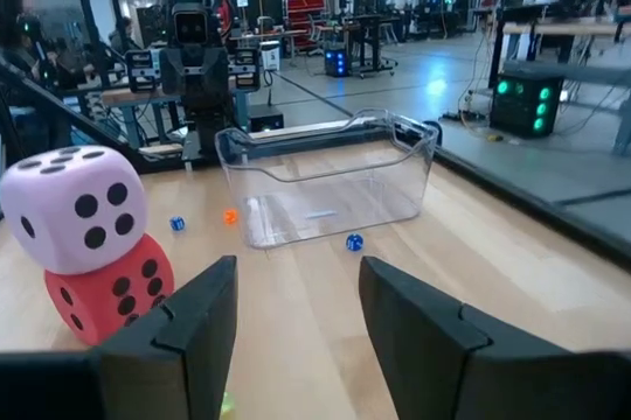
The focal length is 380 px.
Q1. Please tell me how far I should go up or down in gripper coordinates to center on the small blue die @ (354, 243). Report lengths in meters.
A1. 0.13 meters down

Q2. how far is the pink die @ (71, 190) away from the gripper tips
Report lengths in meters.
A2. 0.21 meters

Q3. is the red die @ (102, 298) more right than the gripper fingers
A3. nope

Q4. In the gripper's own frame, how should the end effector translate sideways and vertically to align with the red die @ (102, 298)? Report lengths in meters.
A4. 0.14 meters left and 0.11 meters down

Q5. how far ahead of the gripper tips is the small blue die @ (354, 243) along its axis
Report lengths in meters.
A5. 0.29 meters

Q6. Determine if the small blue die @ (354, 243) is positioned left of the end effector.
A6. nope

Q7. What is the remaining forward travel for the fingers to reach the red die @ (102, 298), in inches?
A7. 6 inches

